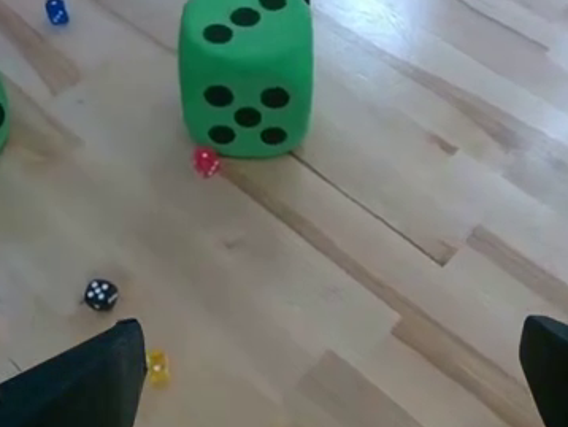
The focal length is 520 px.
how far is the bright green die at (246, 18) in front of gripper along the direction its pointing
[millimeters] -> 226
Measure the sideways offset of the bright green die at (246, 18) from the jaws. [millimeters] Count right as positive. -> -41
